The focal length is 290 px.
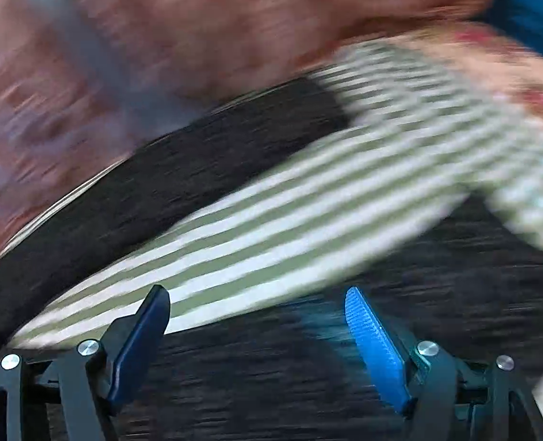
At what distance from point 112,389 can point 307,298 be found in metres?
0.150

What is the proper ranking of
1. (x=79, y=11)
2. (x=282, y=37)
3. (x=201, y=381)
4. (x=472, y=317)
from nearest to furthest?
(x=472, y=317), (x=201, y=381), (x=79, y=11), (x=282, y=37)

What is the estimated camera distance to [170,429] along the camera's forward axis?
0.146m

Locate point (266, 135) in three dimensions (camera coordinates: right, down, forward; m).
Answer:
(-0.005, -0.091, 0.307)

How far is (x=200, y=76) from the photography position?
13.93 inches

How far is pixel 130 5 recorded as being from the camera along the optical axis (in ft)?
0.755

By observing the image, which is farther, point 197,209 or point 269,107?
point 269,107

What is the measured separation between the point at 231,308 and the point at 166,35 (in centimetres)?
30.7

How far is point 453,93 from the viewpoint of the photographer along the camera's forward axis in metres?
0.273

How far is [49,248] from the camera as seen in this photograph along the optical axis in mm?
286

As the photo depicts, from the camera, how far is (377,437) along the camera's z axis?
4.68 inches

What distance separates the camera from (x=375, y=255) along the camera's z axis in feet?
0.661

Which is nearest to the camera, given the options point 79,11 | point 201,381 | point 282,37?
point 201,381

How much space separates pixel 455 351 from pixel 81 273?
345mm

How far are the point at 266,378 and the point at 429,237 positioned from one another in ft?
0.487

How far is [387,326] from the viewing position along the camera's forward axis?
0.086m

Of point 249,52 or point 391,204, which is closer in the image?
point 391,204

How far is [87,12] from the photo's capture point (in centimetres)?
22.5

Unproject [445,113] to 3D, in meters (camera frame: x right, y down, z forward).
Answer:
(0.188, -0.113, 0.260)

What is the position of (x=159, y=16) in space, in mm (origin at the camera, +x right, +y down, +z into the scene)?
(-124, -232, 257)

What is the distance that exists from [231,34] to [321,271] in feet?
1.002

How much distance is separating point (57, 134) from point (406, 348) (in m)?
0.515

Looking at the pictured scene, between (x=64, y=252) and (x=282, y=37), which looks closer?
(x=64, y=252)
